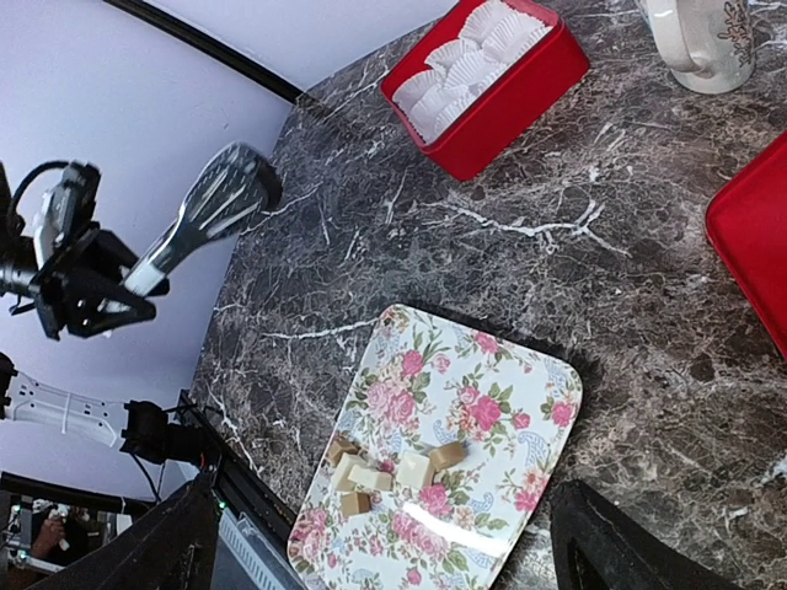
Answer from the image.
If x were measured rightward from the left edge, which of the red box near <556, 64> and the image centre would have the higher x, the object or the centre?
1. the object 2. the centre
1
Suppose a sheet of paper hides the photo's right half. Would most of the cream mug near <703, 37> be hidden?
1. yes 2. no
1
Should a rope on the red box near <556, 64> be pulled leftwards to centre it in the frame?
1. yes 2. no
1
